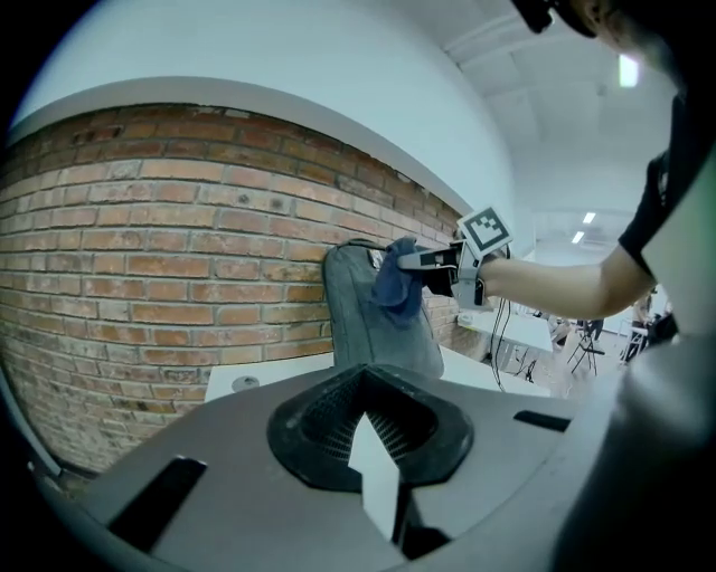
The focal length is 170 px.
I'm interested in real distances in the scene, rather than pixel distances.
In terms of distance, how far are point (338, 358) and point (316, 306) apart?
0.21 meters

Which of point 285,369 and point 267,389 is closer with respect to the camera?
point 267,389

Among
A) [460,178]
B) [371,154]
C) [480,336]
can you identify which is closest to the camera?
[371,154]

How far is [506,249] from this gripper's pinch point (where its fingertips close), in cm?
27.3

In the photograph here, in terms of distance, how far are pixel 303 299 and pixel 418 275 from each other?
32.4cm

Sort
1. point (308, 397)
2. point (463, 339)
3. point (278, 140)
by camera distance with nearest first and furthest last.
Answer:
point (308, 397) → point (278, 140) → point (463, 339)

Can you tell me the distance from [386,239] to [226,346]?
612 mm

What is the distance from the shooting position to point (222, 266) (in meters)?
0.34

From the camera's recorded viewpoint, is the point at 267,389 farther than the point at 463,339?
No

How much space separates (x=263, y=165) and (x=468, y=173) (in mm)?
861

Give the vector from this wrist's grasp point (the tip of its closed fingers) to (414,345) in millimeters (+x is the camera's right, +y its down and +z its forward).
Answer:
(106, 79, 232)

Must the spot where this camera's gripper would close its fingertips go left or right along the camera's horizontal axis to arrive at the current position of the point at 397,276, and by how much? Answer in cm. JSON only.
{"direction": "right", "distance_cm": 6.0}

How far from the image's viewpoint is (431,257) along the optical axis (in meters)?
0.26

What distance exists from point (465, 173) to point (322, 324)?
35.60 inches

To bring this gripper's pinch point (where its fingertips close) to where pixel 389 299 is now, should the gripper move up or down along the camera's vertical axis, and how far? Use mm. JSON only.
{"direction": "up", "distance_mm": 24}

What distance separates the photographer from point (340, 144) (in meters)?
0.45

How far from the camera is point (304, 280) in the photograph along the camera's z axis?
0.46 meters

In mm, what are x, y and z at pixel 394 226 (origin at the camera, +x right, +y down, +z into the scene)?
(127, -225, 626)

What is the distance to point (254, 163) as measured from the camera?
0.33 meters

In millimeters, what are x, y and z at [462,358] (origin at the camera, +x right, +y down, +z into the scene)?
(392, 287, 568)

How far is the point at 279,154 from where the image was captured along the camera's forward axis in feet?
1.19

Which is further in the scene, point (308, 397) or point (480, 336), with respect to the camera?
point (480, 336)

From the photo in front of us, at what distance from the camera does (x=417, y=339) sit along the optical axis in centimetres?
35.3

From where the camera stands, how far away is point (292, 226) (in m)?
0.42

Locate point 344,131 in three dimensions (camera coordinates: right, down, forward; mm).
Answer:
(-47, -417, 363)

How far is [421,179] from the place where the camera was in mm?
570

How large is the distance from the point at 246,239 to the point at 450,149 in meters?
0.82
